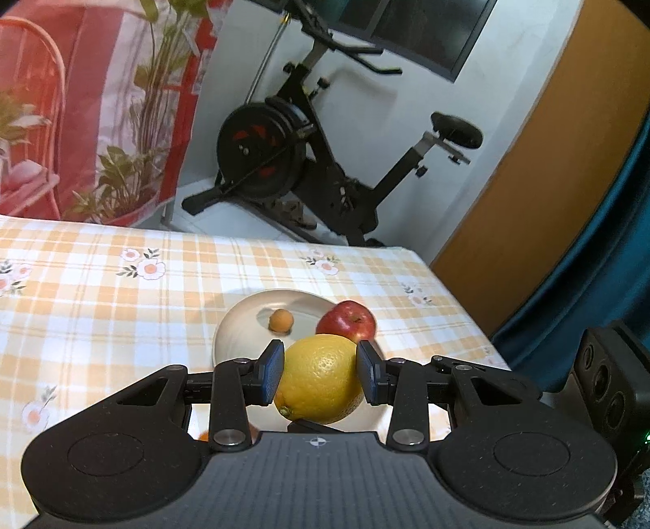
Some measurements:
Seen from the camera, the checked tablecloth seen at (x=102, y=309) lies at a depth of 26.6 centimeters.
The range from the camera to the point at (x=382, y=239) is 153.9 centimeters.
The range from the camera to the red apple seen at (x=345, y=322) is 32.1 centimeters.
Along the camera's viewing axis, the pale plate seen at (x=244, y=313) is 32.6 centimeters out.
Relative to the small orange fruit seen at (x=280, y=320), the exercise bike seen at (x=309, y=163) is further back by 89.5 centimeters.
